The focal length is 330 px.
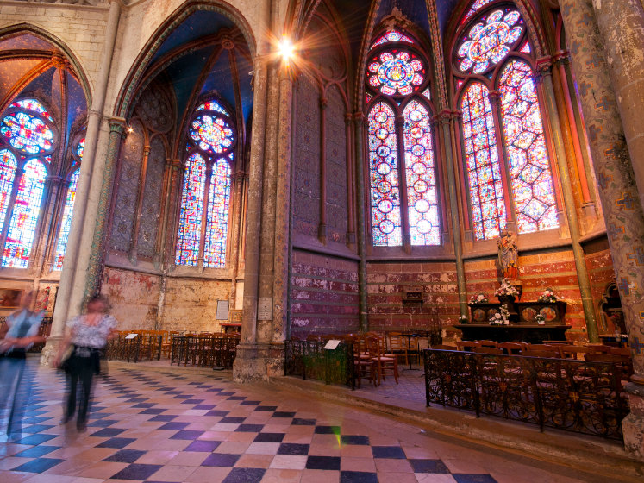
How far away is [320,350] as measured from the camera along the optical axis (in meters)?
6.90

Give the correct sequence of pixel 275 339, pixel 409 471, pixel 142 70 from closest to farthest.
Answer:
pixel 409 471, pixel 275 339, pixel 142 70

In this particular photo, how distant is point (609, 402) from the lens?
352 centimetres

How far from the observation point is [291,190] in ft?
31.4

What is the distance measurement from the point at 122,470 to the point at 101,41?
15.8 m

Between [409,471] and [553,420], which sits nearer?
[409,471]

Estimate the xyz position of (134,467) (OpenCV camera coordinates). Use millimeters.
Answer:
(-1650, 1983, 2896)

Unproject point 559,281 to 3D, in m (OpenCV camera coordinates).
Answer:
(7.14, 1.21, 10.19)

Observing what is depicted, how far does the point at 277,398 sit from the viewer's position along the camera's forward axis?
6082 millimetres

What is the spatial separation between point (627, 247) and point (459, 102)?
12.3 metres

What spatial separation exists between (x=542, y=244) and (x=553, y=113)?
4.27 m

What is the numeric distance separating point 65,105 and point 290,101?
1637 centimetres

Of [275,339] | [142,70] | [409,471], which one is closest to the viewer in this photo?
[409,471]

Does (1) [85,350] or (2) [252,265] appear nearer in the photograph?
(1) [85,350]

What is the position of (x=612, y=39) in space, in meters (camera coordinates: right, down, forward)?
(3.06, -2.13, 3.59)

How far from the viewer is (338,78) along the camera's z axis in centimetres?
1416

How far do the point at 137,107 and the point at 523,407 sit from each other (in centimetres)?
1816

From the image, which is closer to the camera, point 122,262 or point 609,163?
point 609,163

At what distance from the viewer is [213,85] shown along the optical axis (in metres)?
18.1

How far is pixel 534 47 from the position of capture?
38.5 ft

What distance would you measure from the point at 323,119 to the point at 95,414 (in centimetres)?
1144

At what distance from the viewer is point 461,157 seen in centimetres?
1333

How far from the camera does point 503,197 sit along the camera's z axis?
12.0m
